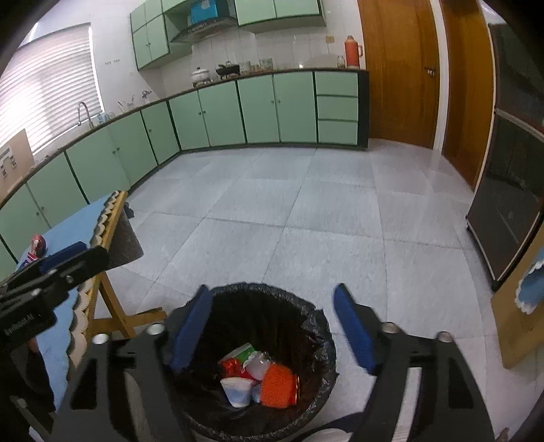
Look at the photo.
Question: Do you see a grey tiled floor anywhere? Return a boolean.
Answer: True

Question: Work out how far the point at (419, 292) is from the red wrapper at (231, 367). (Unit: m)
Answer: 0.722

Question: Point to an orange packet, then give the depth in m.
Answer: (279, 386), 0.392 m

